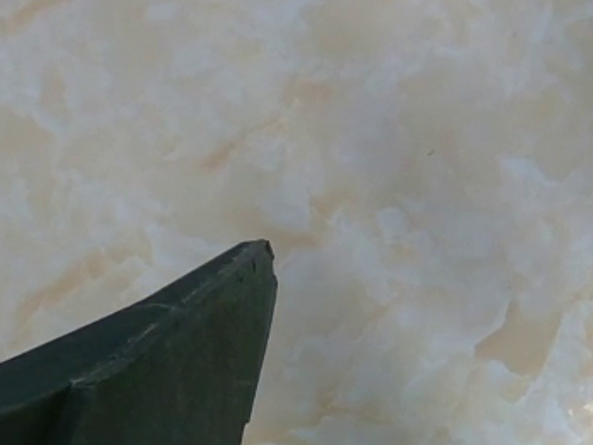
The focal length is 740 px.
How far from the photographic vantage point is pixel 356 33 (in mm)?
363

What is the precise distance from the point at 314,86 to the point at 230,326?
0.249m

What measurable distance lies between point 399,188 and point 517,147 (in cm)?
5.9

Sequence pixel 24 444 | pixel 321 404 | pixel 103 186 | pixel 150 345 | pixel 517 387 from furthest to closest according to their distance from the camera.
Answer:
pixel 103 186
pixel 321 404
pixel 517 387
pixel 150 345
pixel 24 444

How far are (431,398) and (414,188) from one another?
0.096 meters

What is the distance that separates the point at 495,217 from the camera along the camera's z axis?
332 mm

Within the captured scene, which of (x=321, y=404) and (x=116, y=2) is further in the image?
(x=116, y=2)

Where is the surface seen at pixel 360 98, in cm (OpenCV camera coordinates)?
(3.2, -6.1, 35.8)

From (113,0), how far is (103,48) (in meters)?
0.026

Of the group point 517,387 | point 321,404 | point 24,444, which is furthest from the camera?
point 321,404

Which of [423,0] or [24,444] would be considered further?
[423,0]

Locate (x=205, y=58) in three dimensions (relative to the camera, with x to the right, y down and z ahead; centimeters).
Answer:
(-4.4, -8.3, 38.4)

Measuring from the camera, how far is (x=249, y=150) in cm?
37.1

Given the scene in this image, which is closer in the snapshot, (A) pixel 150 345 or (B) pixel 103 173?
(A) pixel 150 345

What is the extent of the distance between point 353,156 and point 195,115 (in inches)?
3.30

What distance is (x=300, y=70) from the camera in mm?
369

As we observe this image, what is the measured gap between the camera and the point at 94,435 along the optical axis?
0.089 m

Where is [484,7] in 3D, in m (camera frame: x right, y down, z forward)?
(0.091, -0.105, 0.345)

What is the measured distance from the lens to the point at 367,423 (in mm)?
338

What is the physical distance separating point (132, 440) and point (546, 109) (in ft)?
0.921

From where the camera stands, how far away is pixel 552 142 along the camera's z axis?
327 millimetres

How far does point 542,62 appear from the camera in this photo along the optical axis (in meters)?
0.333

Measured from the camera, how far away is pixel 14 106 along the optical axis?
16.21 inches
